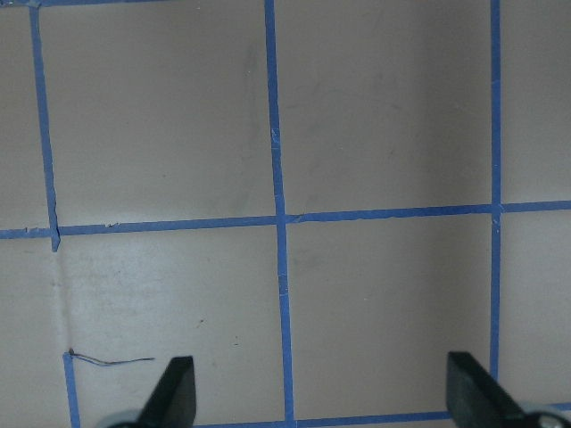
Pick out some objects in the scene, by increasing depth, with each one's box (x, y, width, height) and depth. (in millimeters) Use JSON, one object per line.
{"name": "blue tape", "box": [490, 0, 12, 379], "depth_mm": 433}
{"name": "blue tape", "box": [264, 0, 31, 425], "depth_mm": 444}
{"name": "blue tape", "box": [0, 228, 51, 11], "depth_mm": 451}
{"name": "blue tape", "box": [29, 7, 31, 244], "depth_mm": 452}
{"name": "blue tape", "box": [502, 201, 69, 11], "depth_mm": 459}
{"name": "blue tape", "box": [62, 352, 18, 76], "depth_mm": 468}
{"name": "dark thin wire", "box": [69, 348, 86, 18], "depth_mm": 469}

